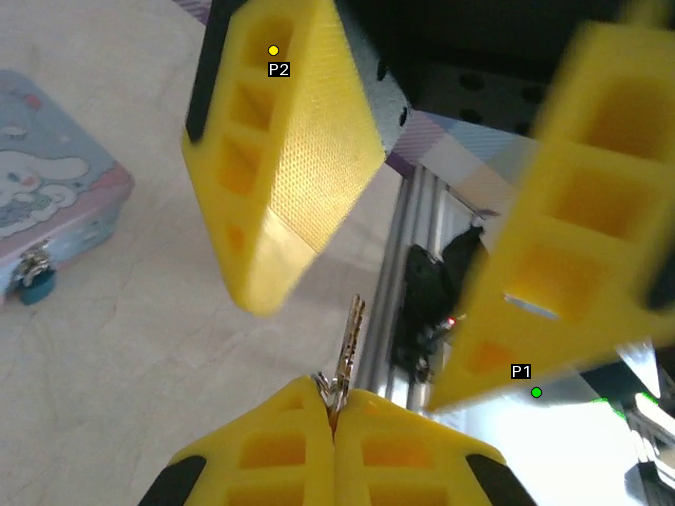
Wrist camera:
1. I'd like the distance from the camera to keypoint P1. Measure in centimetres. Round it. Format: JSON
{"answer_cm": 61}
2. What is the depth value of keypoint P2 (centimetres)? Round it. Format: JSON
{"answer_cm": 8}
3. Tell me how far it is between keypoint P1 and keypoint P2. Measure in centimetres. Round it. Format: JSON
{"answer_cm": 66}
